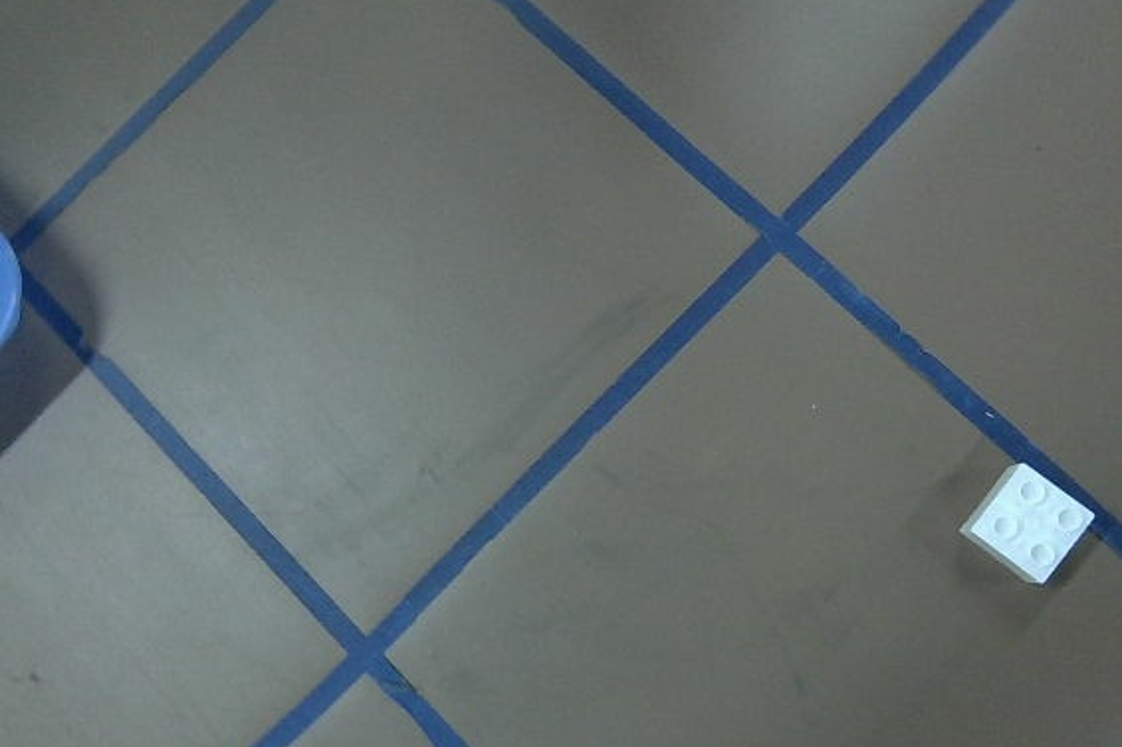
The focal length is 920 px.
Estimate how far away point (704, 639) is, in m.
0.36
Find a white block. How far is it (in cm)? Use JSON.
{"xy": [1027, 522], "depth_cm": 33.3}
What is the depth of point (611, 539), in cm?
36.7
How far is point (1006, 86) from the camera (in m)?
0.37
